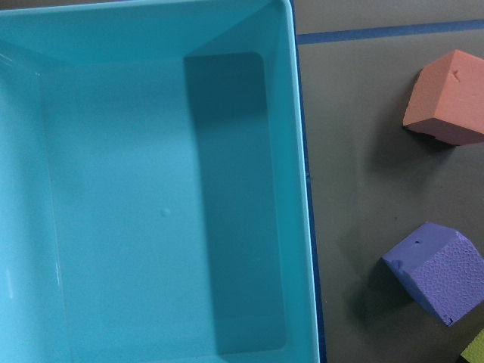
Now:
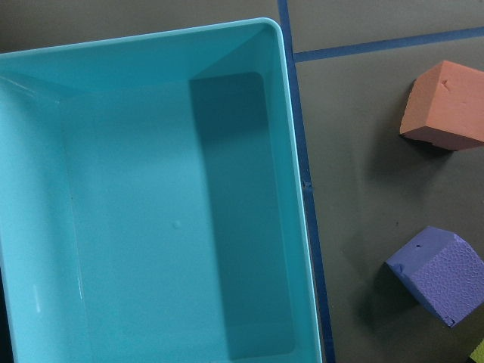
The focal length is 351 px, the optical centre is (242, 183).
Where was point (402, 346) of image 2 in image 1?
[394, 344]
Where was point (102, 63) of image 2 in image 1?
[90, 31]
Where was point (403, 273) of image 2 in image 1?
[402, 269]
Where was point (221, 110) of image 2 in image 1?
[218, 91]
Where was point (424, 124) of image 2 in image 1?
[432, 116]
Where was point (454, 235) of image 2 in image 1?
[456, 232]
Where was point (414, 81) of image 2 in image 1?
[420, 71]
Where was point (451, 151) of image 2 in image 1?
[453, 146]
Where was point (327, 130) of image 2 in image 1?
[329, 118]
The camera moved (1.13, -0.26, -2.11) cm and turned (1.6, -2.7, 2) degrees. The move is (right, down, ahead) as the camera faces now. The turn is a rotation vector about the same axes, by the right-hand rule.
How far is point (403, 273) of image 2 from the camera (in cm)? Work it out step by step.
Match in image 1: (402, 269)
Lens distortion: small
Without the rotation = (402, 269) rotated by (-1.6, 2.7, -2) degrees = (427, 275)
Disparity in x = 427 - 403 = 24 px
Pixels from centre = 427 - 242 = 185 px
Depth = (focal length * move right - pixels from centre * move ahead) / disparity = (351 * 1.13 - 185 * (-2.11)) / 24 = (396.63 - (-390.35)) / 24 = 786.98 / 24 = 32.8 cm
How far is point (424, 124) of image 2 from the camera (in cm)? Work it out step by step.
Match in image 1: (432, 116)
Lens distortion: small
Without the rotation = (432, 116) rotated by (-1.6, 2.7, -2) degrees = (451, 117)
Disparity in x = 451 - 424 = 27 px
Pixels from centre = 451 - 242 = 209 px
Depth = (focal length * move right - pixels from centre * move ahead) / disparity = (351 * 1.13 - 209 * (-2.11)) / 27 = (396.63 - (-440.99)) / 27 = 837.62 / 27 = 31.0 cm
